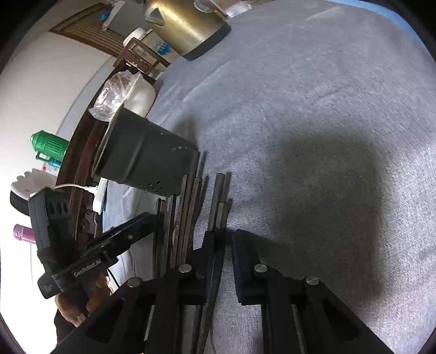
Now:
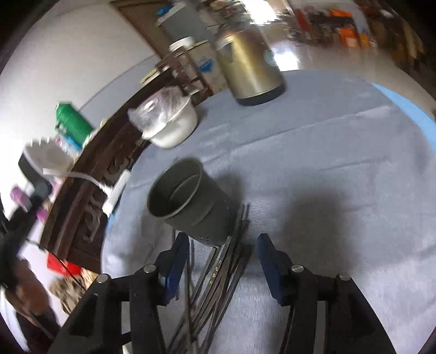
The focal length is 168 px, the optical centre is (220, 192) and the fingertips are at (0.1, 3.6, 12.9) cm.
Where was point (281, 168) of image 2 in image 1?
[231, 88]
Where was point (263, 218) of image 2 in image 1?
[222, 141]
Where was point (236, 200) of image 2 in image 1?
[192, 139]
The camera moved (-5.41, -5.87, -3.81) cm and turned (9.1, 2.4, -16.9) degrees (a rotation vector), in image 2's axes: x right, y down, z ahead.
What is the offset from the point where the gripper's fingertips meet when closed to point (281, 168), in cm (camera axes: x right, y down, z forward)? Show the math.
In image 1: (231, 88)
Lens distortion: too large to triangulate
Estimated depth ≈ 24.9 cm
Right of the camera ≈ 9.6 cm
Down from the camera ≈ -3.8 cm
From the fingertips = (right, down, depth) - fingertips = (9.6, -3.8, 24.9) - (0.1, 3.6, 12.9) = (9.5, -7.4, 12.0) cm
Is that point where the fingertips would close? no
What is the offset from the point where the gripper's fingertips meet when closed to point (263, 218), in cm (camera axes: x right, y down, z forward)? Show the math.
In image 1: (222, 141)
Lens distortion: small
Without the rotation = (222, 141) rotated by (-9.1, -2.4, 16.9) degrees = (226, 170)
Disparity in y = 170 - 218 = -48 px
Pixels from centre = 170 - 192 = -22 px
Depth = (focal length * move down - pixels from centre * move ahead) / disparity = (168 * (-5.87) - (-22) * (-3.81)) / (-48) = (-986.16 - 83.82) / (-48) = -1069.98 / (-48) = 22.3 cm
Right of the camera ≈ 5.9 cm
Down from the camera ≈ 3.5 cm
From the fingertips = (right, down, depth) - fingertips = (5.9, 3.5, 22.3) - (0.1, 3.6, 12.9) = (5.8, -0.1, 9.4) cm
Is that point where the fingertips would close? no
